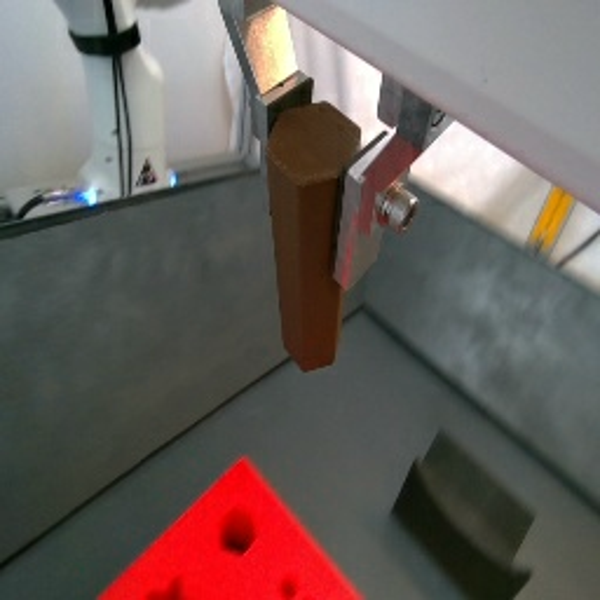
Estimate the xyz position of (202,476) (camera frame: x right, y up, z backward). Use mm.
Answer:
(-100, -145, -406)

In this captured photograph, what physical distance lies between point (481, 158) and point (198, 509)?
64.6 cm

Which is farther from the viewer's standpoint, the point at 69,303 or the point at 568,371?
the point at 568,371

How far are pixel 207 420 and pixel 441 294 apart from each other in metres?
0.41

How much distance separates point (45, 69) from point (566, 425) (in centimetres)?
99.1

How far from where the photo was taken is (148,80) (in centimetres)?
52.2

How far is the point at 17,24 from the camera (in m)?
0.65

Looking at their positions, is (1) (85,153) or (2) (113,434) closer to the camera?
(2) (113,434)

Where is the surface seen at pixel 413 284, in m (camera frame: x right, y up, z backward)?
(0.209, 0.023, -0.635)

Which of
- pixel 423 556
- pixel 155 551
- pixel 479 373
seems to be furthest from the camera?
pixel 479 373

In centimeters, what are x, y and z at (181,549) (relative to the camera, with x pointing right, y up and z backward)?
(-9.3, -15.5, -30.5)

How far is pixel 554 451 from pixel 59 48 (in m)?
0.99

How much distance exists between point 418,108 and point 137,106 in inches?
20.86

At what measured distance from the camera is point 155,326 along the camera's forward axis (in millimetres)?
422

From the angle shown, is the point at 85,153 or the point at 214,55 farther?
the point at 214,55

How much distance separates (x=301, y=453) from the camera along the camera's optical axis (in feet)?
1.47

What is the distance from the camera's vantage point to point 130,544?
1.141 feet

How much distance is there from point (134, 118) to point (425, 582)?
1.891ft

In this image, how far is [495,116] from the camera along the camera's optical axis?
2.50 inches

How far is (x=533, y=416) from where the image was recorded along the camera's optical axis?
52.1 centimetres

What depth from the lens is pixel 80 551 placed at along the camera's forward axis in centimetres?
33.6

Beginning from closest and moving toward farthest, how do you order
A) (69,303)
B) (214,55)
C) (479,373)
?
(69,303) → (479,373) → (214,55)

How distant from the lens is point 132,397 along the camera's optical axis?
39.7cm
